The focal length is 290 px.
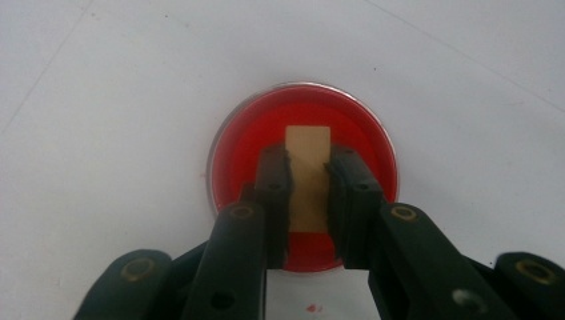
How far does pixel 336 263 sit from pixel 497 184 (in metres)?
0.092

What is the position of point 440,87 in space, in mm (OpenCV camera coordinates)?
(78, -36, 142)

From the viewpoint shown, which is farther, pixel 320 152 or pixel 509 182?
pixel 509 182

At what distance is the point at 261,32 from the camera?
137mm

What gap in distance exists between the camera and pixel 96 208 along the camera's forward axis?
12.3cm

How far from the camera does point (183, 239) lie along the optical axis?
0.125 meters

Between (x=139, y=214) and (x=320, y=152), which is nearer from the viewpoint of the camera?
(x=320, y=152)

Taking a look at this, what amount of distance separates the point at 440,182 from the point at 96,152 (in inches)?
6.19

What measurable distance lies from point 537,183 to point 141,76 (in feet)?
0.642

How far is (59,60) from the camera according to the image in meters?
0.128

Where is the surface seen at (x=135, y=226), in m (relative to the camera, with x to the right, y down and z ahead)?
(-0.063, 0.028, 0.124)

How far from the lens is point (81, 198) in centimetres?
12.3

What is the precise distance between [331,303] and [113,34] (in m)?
0.155

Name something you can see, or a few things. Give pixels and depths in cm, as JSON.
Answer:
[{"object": "small pale wooden block", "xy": [307, 142], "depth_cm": 9.1}]

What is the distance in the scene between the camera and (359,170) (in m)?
0.083

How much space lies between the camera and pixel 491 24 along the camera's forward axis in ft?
0.482

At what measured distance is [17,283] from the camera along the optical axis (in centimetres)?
11.8

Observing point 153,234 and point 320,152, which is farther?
point 153,234
